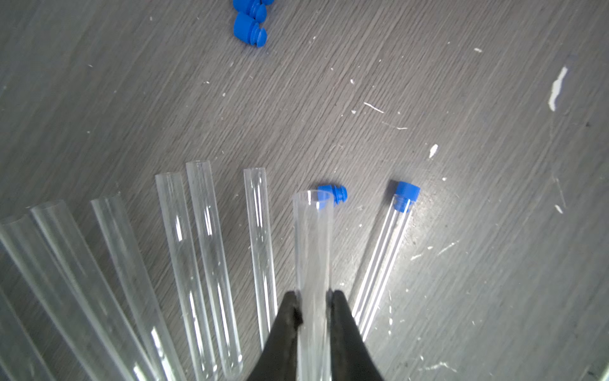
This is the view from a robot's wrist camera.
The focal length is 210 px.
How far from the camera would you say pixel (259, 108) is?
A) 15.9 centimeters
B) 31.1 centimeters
A) 15.9 centimeters
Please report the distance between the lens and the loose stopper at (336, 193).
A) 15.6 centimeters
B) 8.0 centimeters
A) 15.6 centimeters
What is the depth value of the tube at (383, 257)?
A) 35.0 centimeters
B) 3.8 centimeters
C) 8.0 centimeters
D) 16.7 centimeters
D) 16.7 centimeters
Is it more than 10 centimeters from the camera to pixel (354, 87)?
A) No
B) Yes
B) Yes
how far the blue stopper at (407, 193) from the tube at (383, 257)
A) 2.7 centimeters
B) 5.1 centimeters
B) 5.1 centimeters
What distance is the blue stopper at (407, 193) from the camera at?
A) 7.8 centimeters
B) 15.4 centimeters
B) 15.4 centimeters
